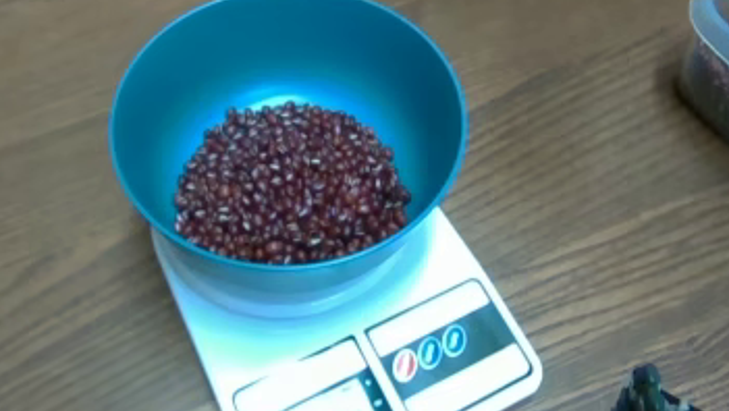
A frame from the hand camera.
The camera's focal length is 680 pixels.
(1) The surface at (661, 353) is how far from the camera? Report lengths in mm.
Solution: 372 millimeters
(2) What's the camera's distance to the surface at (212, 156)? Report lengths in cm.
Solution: 36.4 centimeters
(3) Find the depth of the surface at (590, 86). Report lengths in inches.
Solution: 18.5 inches
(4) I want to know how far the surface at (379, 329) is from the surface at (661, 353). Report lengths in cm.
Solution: 15.1 centimeters
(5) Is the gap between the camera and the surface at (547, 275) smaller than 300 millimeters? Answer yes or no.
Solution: No
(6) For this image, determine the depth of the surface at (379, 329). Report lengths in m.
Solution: 0.346 meters
